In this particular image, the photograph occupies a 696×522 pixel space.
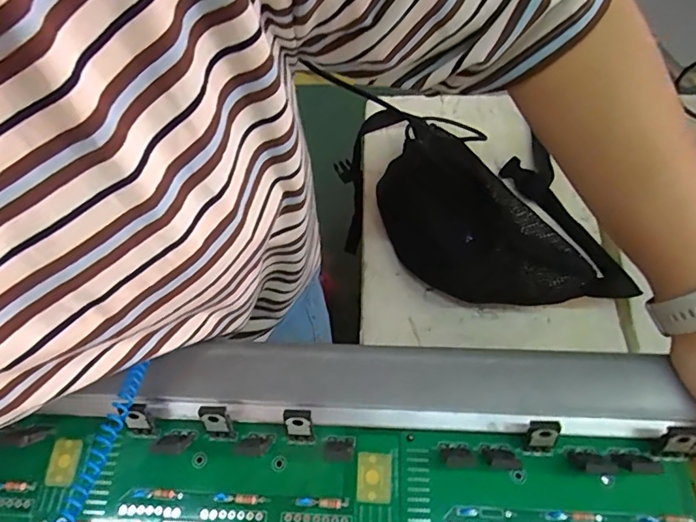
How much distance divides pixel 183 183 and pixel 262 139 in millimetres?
48

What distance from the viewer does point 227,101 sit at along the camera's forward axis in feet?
0.734

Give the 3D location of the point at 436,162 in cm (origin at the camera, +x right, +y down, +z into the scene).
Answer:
(9.8, -10.9, 55.8)

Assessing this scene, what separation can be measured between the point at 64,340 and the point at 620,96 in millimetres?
302

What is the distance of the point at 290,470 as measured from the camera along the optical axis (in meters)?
0.286

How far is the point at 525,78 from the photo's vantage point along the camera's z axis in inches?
11.50

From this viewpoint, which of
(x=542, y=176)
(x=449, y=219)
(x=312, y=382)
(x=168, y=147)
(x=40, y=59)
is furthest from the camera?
(x=542, y=176)

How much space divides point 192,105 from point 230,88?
0.023 meters

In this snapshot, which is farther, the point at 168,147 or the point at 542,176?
the point at 542,176

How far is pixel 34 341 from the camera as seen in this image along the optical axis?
0.221 metres

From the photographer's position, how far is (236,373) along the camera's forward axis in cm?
30.2

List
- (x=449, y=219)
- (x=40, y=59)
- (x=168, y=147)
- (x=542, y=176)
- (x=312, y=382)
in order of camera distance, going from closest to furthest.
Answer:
(x=40, y=59) → (x=168, y=147) → (x=312, y=382) → (x=449, y=219) → (x=542, y=176)

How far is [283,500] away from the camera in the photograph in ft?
0.912

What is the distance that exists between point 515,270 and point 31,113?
0.460 meters

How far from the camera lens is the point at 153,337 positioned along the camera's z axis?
0.879 feet

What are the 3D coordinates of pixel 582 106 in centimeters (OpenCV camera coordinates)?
(13.1, -8.7, 28.2)

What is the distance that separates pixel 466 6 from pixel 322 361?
0.684 ft

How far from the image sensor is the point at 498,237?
533 mm

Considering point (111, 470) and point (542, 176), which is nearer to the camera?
point (111, 470)

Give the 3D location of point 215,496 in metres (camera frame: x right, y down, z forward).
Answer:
(-0.073, 0.131, 0.279)

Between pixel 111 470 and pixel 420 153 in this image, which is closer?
pixel 111 470

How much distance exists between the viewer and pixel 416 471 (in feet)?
0.923
